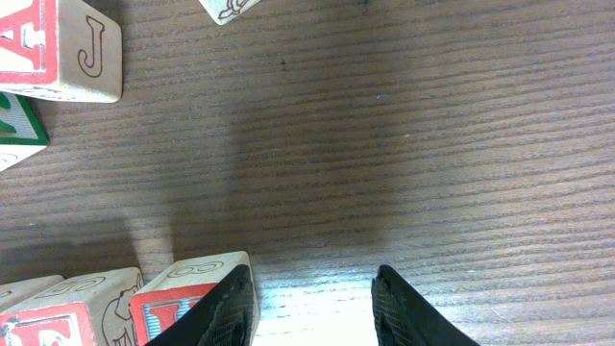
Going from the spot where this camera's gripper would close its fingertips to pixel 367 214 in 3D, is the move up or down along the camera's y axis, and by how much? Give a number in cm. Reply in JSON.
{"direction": "up", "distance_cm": 1.8}

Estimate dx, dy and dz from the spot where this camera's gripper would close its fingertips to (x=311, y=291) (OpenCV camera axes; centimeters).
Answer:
(0.2, 1.3, 2.7)

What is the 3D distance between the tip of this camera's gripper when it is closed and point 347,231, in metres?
0.032

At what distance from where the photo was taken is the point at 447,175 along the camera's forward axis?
0.389ft

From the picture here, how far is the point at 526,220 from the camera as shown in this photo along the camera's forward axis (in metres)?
0.119

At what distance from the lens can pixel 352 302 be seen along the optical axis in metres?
0.122

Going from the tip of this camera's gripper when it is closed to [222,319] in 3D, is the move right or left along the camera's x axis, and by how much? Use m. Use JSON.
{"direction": "left", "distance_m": 0.019}

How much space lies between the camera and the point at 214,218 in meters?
0.121

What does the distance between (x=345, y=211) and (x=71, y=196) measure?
4.23 inches

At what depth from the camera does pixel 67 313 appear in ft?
0.306

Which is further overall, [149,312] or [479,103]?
[479,103]

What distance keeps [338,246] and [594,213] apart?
0.324 feet

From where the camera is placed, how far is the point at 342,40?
0.116 metres

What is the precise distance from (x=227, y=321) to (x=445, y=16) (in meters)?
0.124

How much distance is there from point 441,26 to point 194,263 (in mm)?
127

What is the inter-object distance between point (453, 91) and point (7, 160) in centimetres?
16.7

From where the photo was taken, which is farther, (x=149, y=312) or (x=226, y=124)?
(x=226, y=124)

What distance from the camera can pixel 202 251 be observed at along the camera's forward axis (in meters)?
0.122

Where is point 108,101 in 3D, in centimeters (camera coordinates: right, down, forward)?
(-7.5, -2.7, 11.5)

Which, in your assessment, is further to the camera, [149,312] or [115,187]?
[115,187]

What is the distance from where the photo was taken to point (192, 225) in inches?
4.77

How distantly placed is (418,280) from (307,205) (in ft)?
0.171

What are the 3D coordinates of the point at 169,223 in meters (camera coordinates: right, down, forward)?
(-0.055, 0.020, 0.121)

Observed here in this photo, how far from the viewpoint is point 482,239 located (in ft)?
0.393

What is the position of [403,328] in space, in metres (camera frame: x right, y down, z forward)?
(0.020, 0.032, 0.065)
